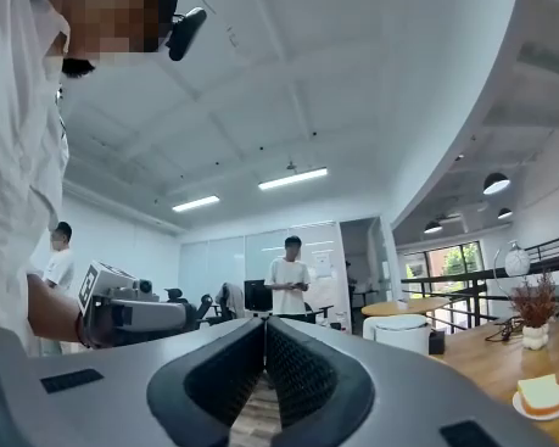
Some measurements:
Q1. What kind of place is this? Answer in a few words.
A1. A bright, modern office space

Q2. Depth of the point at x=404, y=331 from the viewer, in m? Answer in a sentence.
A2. The depth is 0.35 m.

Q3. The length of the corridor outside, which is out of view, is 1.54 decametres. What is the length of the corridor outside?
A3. 1.54 decametres

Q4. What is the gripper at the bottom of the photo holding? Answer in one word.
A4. Nothing

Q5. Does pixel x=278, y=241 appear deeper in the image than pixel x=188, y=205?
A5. yes

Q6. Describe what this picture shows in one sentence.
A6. A wide-angle view past a gripper's closed jaws shows a bright indoor room with a few people in white tops, ceiling lights, and a wooden table at the right with a slice of bread or cake on a plate.

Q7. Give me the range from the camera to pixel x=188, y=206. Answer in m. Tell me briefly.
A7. 3.67 m or so.

